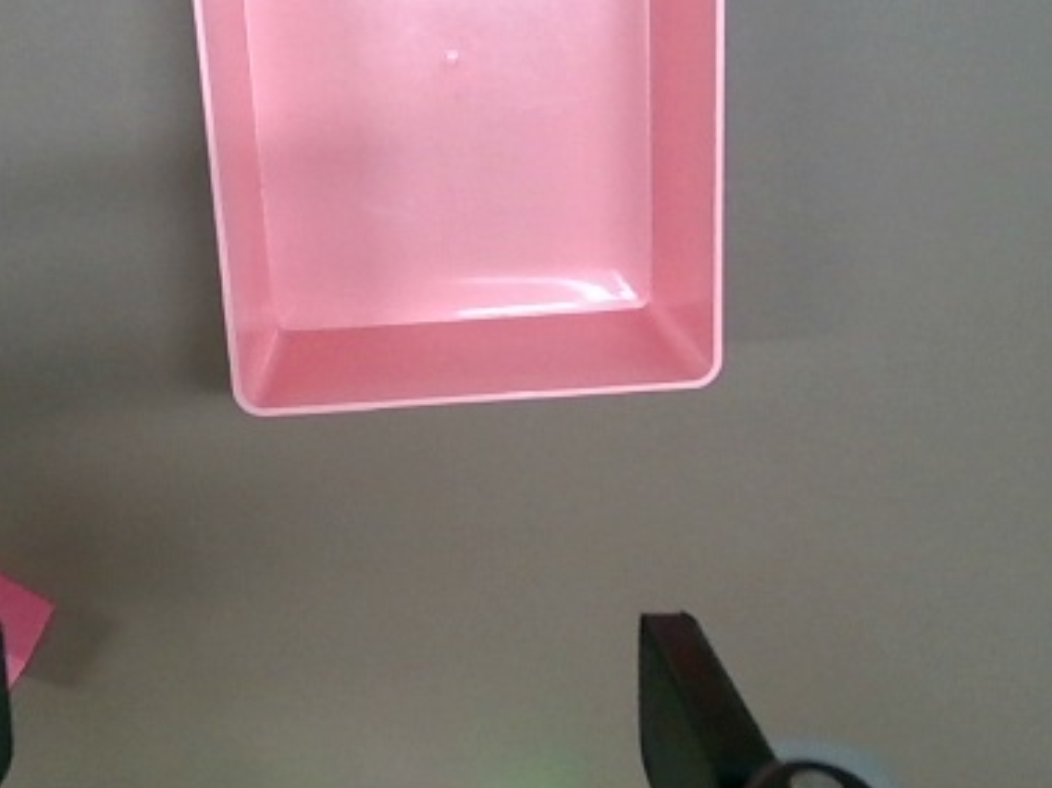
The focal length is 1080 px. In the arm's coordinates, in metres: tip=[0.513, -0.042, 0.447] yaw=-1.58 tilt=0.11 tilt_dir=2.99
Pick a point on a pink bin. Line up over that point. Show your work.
Pink bin: pixel (445, 373)
Where the gripper would land: (380, 164)
Offset right in the picture ≈ 0.034 m
Offset up in the picture ≈ -0.100 m
Picture right, in the arm's axes = (cos(yaw), sin(yaw)) = (cos(-1.58), sin(-1.58)) = (-0.009, -1.000)
Picture up, in the arm's axes = (-sin(yaw), cos(yaw)) = (1.000, -0.009)
Move = offset right · picture right + offset up · picture up = 0.034 · (-0.009, -1.000) + (-0.100) · (1.000, -0.009) = (-0.100, -0.033) m
Goal = tip + move = (0.513, -0.042) + (-0.100, -0.033) = (0.413, -0.075) m
Distance to move = √((-0.100)² + (-0.033)²) = 0.105 m
Lined up before the move (within 0.02 m)? 0.105 ≥ 0.02, so no
